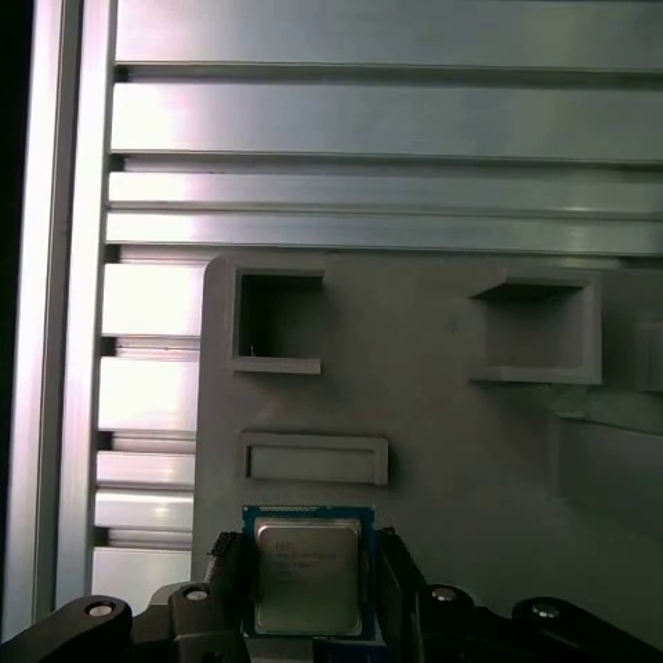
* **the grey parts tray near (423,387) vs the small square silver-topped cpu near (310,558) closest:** small square silver-topped cpu
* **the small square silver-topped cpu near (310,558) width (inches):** 1.1
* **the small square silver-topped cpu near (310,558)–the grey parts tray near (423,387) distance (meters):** 0.099
